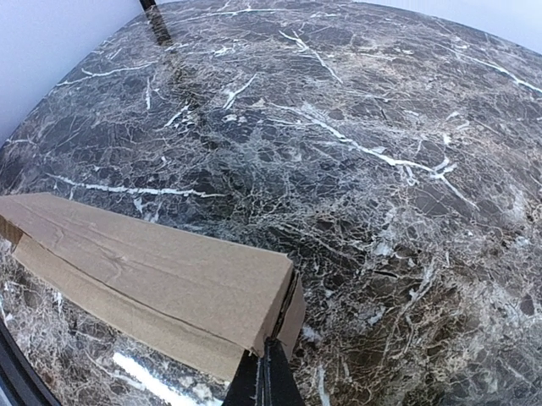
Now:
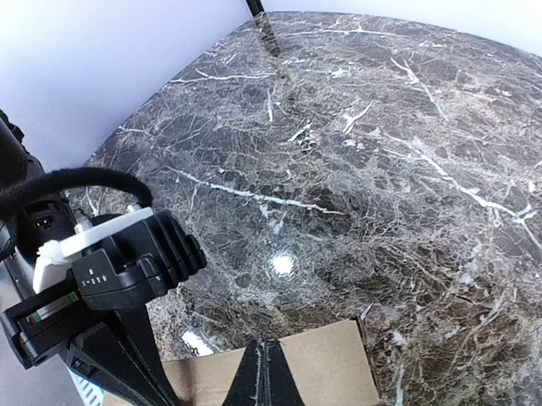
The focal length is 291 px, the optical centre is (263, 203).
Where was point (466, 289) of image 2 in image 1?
[385, 262]
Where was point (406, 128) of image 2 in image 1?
[294, 95]
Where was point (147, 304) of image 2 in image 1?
[33, 329]
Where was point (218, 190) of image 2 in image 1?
[93, 190]
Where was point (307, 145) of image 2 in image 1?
[184, 127]
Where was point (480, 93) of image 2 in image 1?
[378, 53]
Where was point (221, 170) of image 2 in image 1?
[96, 168]
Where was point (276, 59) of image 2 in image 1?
[160, 47]
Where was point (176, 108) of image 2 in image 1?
[59, 111]
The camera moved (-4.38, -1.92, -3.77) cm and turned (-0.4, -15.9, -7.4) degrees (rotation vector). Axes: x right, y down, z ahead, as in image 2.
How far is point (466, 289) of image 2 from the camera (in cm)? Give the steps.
Same point in image 1: (385, 262)
Lens distortion: too large to triangulate
Depth ~ 20.1 cm
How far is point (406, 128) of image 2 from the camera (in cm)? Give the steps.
Same point in image 1: (294, 95)
Lens distortion: too large to triangulate
Depth ~ 31.6 cm
